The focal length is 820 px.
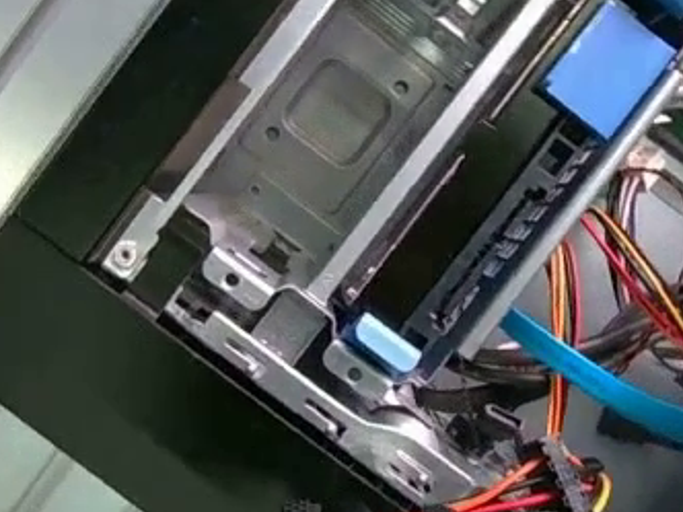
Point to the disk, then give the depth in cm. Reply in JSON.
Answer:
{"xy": [513, 229], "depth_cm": 19.7}

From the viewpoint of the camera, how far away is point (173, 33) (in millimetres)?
170

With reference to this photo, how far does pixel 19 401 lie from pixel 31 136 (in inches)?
7.78

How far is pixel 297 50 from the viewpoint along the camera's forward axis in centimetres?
17.7

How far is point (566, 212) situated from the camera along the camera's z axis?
20.2 centimetres

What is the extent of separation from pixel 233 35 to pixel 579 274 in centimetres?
21.9

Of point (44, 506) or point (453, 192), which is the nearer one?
point (453, 192)

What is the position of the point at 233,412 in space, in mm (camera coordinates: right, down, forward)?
(-24, 34, 177)

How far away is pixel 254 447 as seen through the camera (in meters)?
0.18

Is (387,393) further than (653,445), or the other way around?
(653,445)

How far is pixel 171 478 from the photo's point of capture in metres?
0.18

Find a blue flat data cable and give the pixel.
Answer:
(626,391)

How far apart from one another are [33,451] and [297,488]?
218 millimetres

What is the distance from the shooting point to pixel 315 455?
0.586ft

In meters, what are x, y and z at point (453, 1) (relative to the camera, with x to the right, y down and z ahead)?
(0.042, -0.095, 0.301)

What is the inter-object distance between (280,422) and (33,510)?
0.752ft

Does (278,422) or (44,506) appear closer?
(278,422)

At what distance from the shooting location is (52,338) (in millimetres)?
174

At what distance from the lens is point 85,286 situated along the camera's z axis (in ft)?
0.57
